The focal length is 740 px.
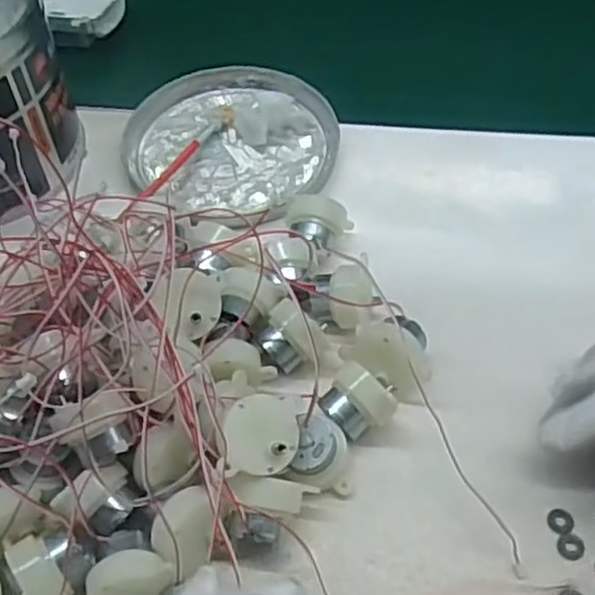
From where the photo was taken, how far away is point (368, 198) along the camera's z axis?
1.416 feet

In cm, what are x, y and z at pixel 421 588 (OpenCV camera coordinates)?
(5.1, 11.8, 29.8)

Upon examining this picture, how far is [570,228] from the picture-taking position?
1.352 ft

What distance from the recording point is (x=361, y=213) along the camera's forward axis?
424 millimetres

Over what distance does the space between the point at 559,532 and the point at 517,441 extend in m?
0.046

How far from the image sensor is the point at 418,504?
31.9 centimetres

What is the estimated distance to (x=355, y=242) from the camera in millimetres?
410

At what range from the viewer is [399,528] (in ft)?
1.027

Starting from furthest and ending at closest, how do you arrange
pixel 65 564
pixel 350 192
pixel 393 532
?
1. pixel 350 192
2. pixel 393 532
3. pixel 65 564

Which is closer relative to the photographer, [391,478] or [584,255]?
[391,478]

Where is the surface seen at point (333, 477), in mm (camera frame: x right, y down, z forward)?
(16, 79, 322)

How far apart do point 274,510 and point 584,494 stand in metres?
0.136

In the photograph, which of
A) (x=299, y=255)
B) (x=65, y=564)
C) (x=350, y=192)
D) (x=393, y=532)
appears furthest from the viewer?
(x=350, y=192)

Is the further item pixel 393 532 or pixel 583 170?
pixel 583 170

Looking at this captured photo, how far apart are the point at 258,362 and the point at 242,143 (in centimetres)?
17.5

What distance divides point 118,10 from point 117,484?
14.20 inches

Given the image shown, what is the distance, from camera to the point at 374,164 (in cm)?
44.6

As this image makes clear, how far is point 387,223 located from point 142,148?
6.31 inches

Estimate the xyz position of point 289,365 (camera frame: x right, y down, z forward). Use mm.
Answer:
(-4, 33, 350)

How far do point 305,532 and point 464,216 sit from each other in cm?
20.5

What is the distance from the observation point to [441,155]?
45.0cm

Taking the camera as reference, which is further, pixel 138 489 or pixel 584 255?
pixel 584 255

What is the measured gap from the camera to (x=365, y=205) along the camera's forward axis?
0.427m
